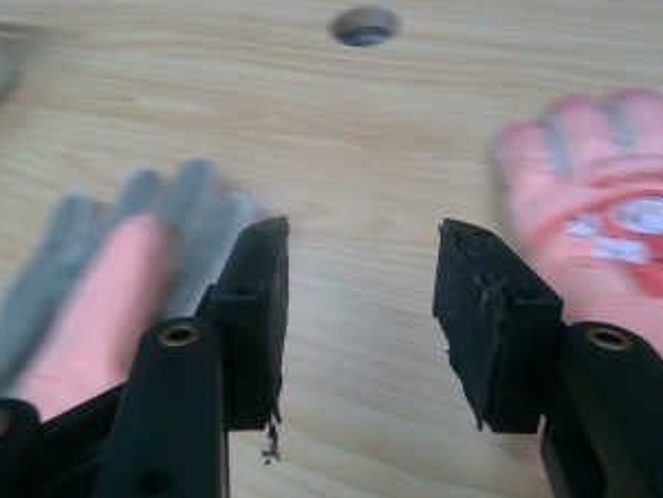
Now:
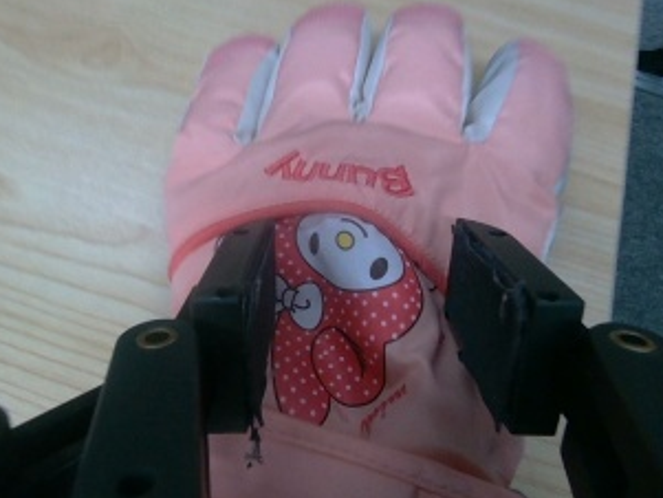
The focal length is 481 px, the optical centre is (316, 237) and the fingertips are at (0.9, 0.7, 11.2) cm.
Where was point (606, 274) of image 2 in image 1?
out of view
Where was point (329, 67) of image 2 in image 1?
[594, 131]
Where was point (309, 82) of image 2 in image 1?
[587, 140]
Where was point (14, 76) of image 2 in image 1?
[370, 162]
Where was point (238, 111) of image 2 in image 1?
[546, 161]
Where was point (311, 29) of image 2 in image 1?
[567, 112]
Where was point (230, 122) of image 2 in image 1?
[544, 167]
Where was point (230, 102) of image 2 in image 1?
[537, 157]
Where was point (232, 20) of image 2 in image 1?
[494, 115]
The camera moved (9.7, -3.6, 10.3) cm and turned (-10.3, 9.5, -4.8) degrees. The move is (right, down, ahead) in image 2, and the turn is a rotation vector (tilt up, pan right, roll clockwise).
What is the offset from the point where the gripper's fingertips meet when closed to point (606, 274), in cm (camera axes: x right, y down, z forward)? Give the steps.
Same point in image 1: out of view, so can't triangulate
Estimated depth ≈ 14.8 cm
Right of the camera = (x − centre x) × depth / focal length = (606 − 316) × 14.8 / 481 = 8.9 cm
Down from the camera = (y − centre y) × depth / focal length = (274 − 237) × 14.8 / 481 = 1.1 cm
From the fingertips = (right, down, depth) − fingertips = (8.9, 1.1, 14.8) − (0.9, 0.7, 11.2) = (8.0, 0.4, 3.6) cm
Between the fingers? no
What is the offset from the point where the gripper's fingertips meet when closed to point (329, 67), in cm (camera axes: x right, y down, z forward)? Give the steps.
Same point in image 1: (594, 131)
Lens distortion: small
Corrected for the turn = (594, 131) rotated by (10.3, -9.5, 4.8) degrees = (518, 68)
Disparity in x = 518 − 329 = 189 px
Pixels from centre = 518 − 316 = 202 px
Depth = (focal length × move right − pixels from centre × move ahead) / disparity = (481 × 9.7 − 202 × 10.3) / 189 = (4665.7 − 2080.6) / 189 = 2585.1 / 189 = 13.7 cm
Right of the camera = (x − centre x) × depth / focal length = (329 − 316) × 13.7 / 481 = 0.4 cm
Down from the camera = (y − centre y) × depth / focal length = (67 − 237) × 13.7 / 481 = -4.8 cm
From the fingertips = (right, down, depth) − fingertips = (0.4, -4.8, 13.7) − (0.9, 0.7, 11.2) = (-0.5, -5.5, 2.5) cm
Between the fingers? no
